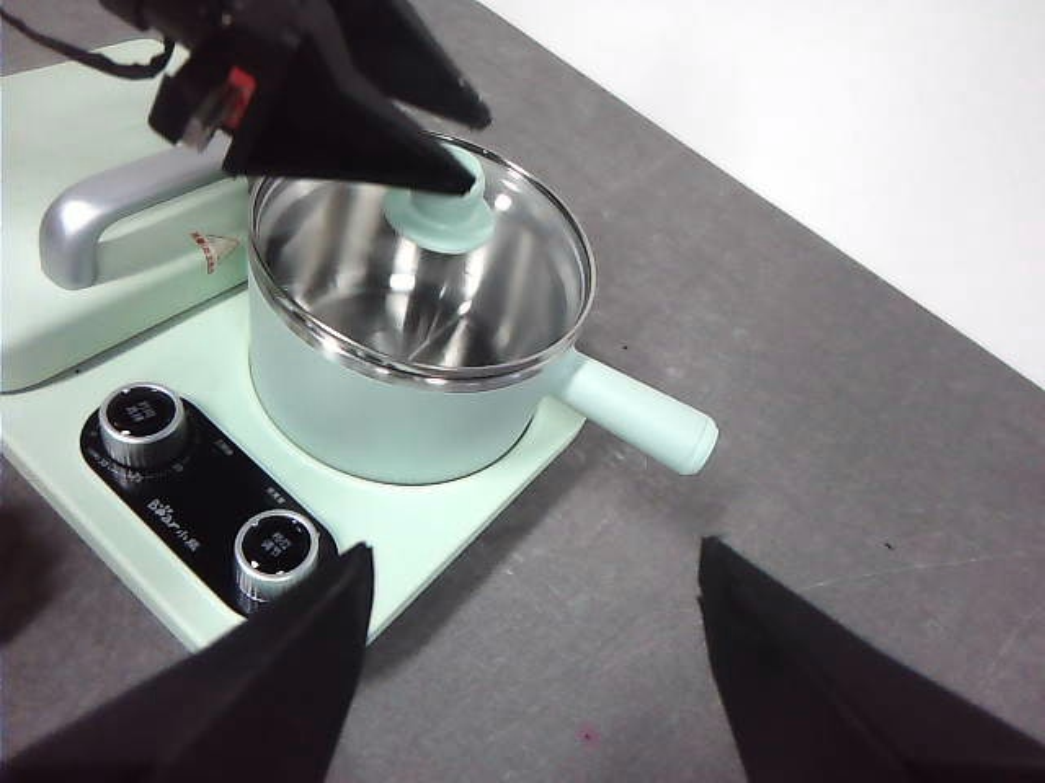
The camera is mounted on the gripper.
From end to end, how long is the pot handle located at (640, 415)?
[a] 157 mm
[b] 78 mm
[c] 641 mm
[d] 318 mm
b

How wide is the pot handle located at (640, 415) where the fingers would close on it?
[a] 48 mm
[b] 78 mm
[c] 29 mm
c

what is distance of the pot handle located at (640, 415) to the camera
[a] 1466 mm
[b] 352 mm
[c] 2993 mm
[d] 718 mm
b

